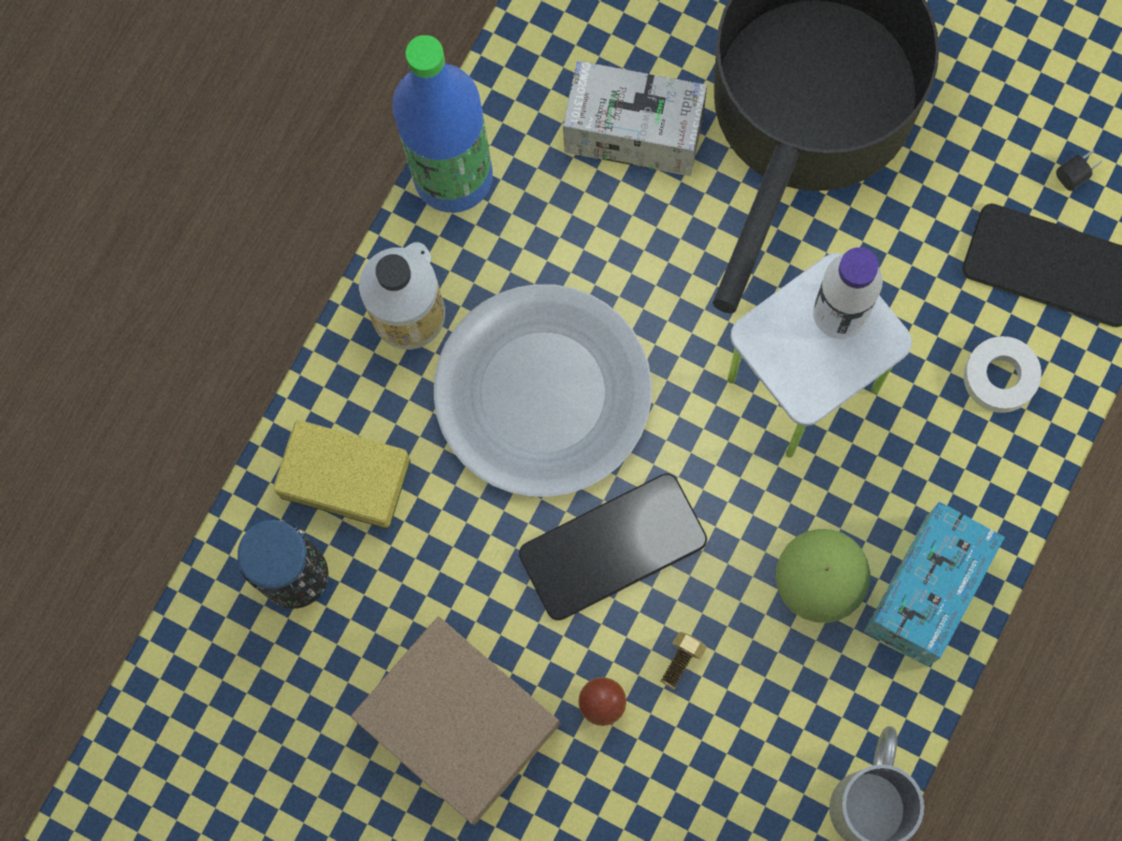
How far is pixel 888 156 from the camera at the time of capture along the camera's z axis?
1.923m

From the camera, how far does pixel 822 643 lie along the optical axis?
1.862 m

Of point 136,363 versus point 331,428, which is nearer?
point 331,428

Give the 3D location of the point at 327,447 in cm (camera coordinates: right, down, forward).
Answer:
(-21.1, 2.4, 187.3)

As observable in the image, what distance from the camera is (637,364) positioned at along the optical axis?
190.7 cm

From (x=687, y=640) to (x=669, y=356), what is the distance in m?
0.268

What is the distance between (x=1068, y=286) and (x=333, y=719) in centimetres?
78.3

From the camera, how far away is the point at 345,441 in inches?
73.77

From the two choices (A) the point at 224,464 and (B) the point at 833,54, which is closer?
(B) the point at 833,54

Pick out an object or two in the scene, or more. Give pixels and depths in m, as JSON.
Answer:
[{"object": "phone", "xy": [612, 547], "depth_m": 1.877}, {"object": "plug", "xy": [1075, 172], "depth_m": 1.923}]

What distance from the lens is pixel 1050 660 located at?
2501 millimetres

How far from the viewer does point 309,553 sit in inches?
69.78

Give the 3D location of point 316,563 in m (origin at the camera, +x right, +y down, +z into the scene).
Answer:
(-0.213, 0.124, 1.805)

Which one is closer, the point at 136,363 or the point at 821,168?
the point at 821,168

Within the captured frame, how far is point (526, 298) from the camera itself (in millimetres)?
1923

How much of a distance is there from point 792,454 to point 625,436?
0.152 metres

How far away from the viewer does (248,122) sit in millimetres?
2674

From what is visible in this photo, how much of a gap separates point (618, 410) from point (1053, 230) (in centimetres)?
44.1
